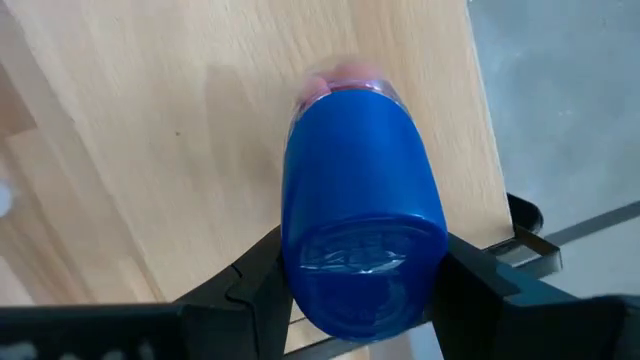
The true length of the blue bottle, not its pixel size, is 8 centimetres.
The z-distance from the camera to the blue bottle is 7 centimetres.
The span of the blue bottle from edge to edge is 4 centimetres.
